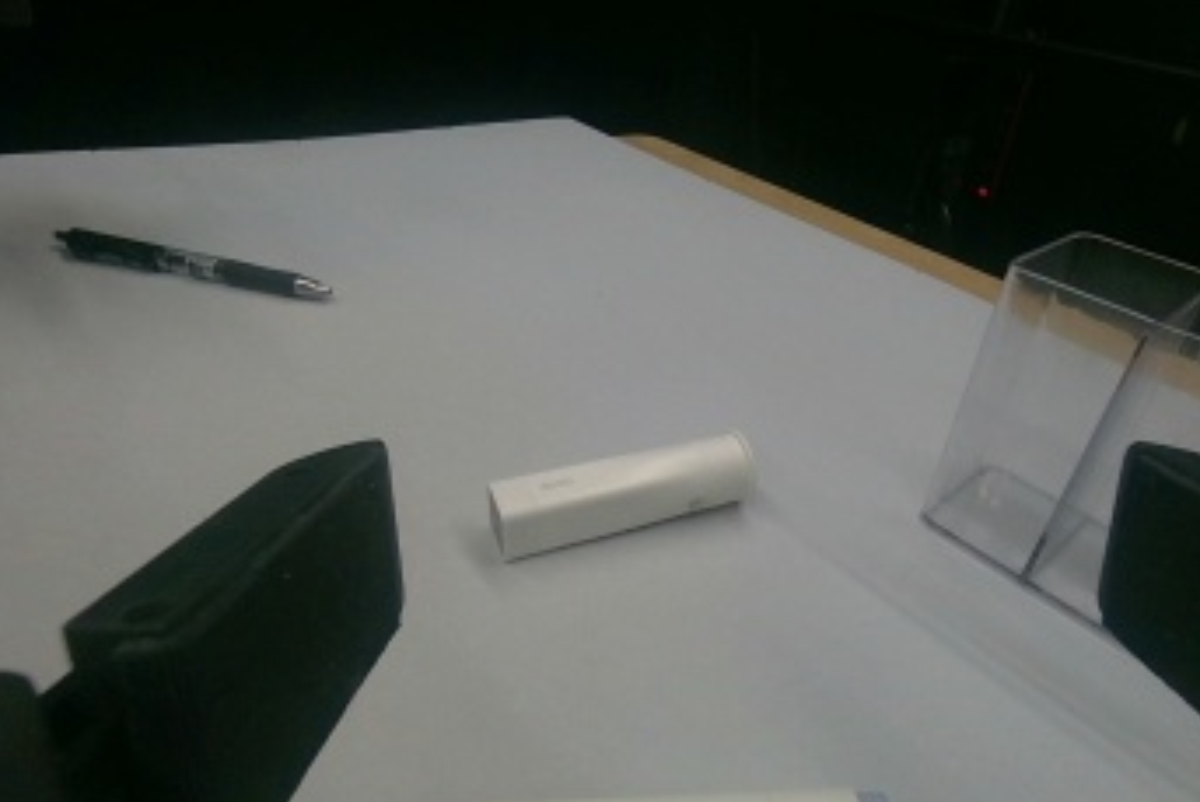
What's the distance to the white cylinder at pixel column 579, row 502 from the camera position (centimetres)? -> 24.1 cm.
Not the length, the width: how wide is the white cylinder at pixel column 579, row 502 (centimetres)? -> 2.3 cm.
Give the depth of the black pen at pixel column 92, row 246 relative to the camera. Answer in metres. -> 0.372 m.
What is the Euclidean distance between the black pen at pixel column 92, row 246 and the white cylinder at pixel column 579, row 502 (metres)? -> 0.308 m.
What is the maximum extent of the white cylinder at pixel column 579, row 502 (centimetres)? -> 9.0 cm.
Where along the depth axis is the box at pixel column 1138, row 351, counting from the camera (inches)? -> 8.2 in.
